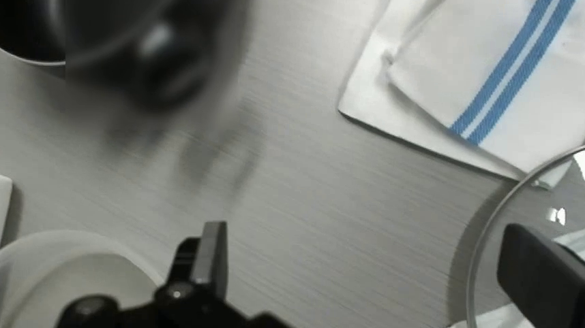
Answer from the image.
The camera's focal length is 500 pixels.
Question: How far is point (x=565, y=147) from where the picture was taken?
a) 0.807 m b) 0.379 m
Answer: b

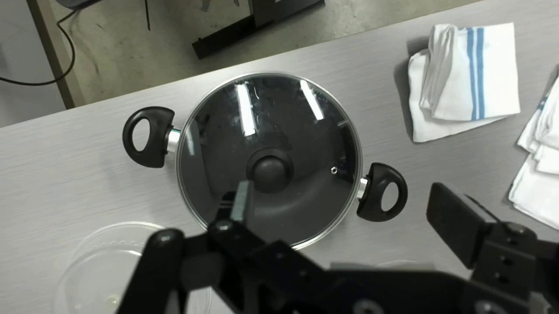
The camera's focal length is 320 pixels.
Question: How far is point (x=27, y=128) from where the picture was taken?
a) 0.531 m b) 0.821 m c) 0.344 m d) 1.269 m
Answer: a

